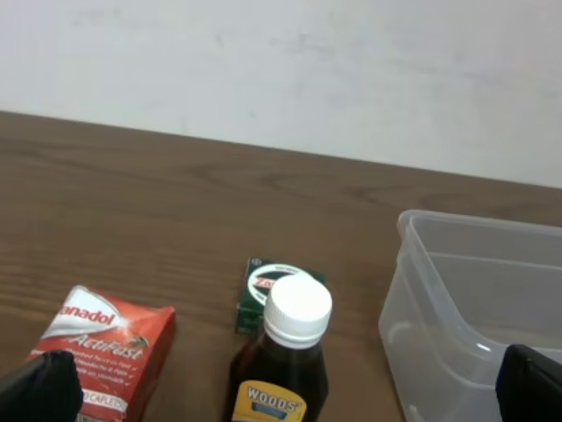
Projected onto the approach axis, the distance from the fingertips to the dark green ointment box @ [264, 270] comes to 22 centimeters.
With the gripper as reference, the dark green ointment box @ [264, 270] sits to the left.
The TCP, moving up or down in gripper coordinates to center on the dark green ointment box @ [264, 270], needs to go 12 centimeters down.
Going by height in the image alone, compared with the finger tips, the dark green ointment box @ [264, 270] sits higher.
